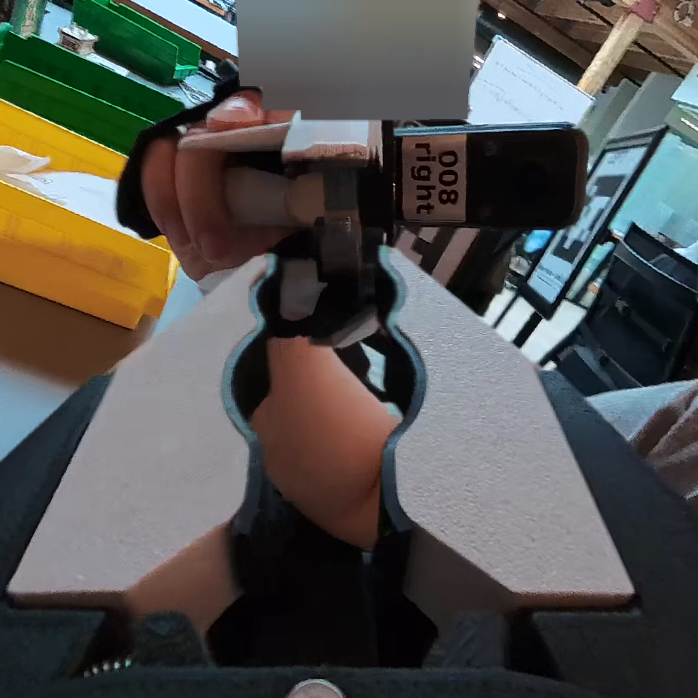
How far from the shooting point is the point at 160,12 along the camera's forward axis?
5.933 feet

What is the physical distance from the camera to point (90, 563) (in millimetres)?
68

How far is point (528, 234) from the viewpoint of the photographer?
1.64 m

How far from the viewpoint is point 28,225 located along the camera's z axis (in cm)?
50.9

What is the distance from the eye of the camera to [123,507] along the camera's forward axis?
74 mm

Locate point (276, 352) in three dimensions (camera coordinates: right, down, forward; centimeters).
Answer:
(-5.2, 0.0, 40.4)

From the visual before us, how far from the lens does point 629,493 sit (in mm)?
77

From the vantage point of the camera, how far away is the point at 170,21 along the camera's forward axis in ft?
5.75

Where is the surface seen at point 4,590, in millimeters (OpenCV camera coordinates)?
(-38, 26, 65)

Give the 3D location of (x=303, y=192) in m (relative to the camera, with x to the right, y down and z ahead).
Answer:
(-0.017, -0.057, 0.208)

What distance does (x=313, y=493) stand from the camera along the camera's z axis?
0.44m

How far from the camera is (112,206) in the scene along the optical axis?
0.61 meters
